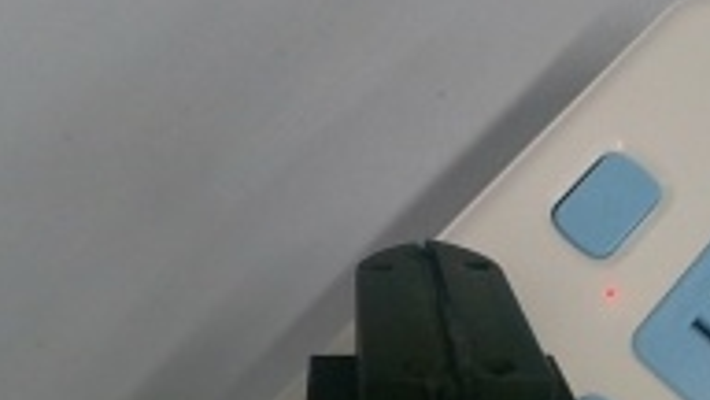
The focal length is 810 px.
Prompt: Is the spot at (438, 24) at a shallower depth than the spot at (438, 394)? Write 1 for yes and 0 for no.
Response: 0

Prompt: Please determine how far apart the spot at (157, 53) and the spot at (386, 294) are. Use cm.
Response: 9.8 cm.

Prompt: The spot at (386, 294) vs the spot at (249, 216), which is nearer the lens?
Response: The spot at (386, 294).

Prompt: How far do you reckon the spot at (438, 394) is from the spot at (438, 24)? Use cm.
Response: 11.4 cm.

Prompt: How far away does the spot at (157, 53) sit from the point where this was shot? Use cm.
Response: 16.9 cm.

